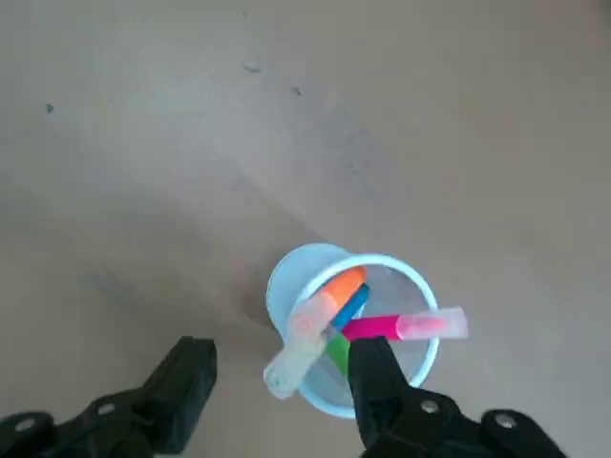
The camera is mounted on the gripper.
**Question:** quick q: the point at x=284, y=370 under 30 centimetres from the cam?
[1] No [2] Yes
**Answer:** 2

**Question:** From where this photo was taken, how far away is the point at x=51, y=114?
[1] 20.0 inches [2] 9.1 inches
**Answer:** 2

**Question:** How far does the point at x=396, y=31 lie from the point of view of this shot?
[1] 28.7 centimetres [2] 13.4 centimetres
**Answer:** 1

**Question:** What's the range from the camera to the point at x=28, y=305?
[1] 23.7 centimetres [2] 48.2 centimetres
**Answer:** 1

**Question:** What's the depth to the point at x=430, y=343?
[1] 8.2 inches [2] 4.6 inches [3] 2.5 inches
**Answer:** 1

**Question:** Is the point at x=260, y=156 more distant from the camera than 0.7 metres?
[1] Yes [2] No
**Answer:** 2

